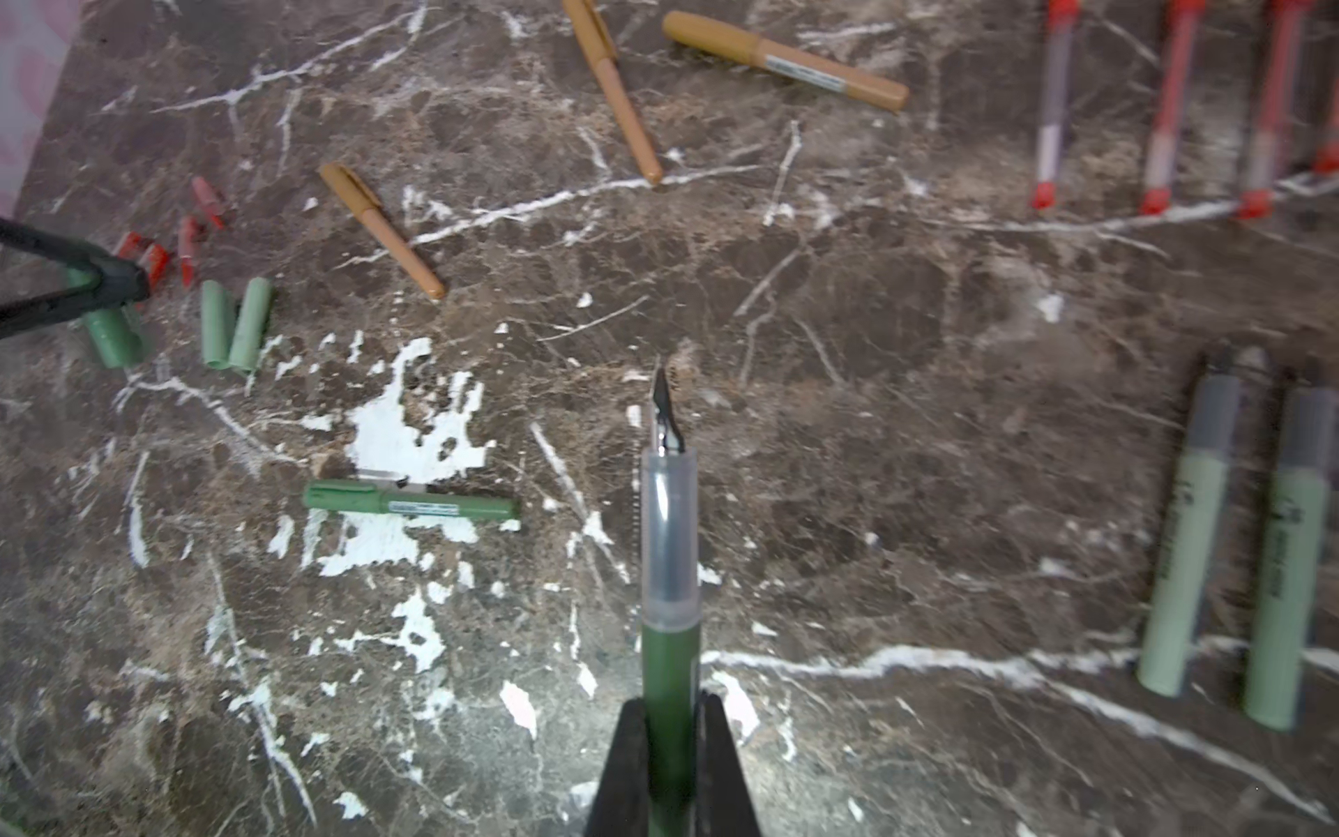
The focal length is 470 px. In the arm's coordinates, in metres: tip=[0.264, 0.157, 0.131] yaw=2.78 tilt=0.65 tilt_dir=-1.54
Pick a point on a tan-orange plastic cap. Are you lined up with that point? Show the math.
Tan-orange plastic cap: pixel (694, 30)
Spot straight below the gripper: (660, 687)
Error right in the picture ~ -0.016 m, after correcting for the viewing angle (in raw pixels, the point is right of the landing spot)
Error up in the picture ~ 0.266 m
Picture right, in the arm's axes = (cos(yaw), sin(yaw)) = (cos(2.78), sin(2.78)) = (-0.935, 0.354)
Picture up, in the arm's axes = (-sin(yaw), cos(yaw)) = (-0.354, -0.935)
Move = error right * picture right + error up * picture up = -0.016 * (-0.935, 0.354) + 0.266 * (-0.354, -0.935) = (-0.079, -0.254) m
Target = tip + move = (0.264, 0.157) + (-0.079, -0.254) = (0.185, -0.097) m
Distance to move = sqrt((-0.079)**2 + (-0.254)**2) = 0.266 m
Lined up (within 0.02 m)? 0.266 >= 0.02, so no
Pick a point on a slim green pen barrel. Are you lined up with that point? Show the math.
Slim green pen barrel: pixel (671, 600)
Spot straight below the gripper: (660, 687)
Error right in the picture ~ 0.006 m
Error up in the picture ~ 0.018 m
Picture right, in the arm's axes = (cos(yaw), sin(yaw)) = (cos(2.78), sin(2.78)) = (-0.935, 0.354)
Picture up, in the arm's axes = (-sin(yaw), cos(yaw)) = (-0.354, -0.935)
Move = error right * picture right + error up * picture up = 0.006 * (-0.935, 0.354) + 0.018 * (-0.354, -0.935) = (-0.012, -0.015) m
Target = tip + move = (0.264, 0.157) + (-0.012, -0.015) = (0.252, 0.142) m
Distance to move = sqrt((-0.012)**2 + (-0.015)**2) = 0.019 m
Lined up (within 0.02 m)? 0.019 < 0.02, so yes
